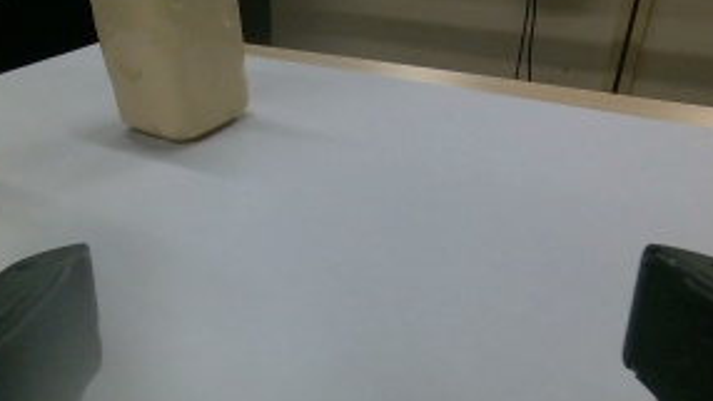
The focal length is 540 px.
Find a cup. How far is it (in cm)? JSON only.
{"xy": [163, 3], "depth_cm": 33.7}
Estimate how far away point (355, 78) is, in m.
0.487
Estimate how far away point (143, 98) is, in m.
0.380
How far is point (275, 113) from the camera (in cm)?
43.2
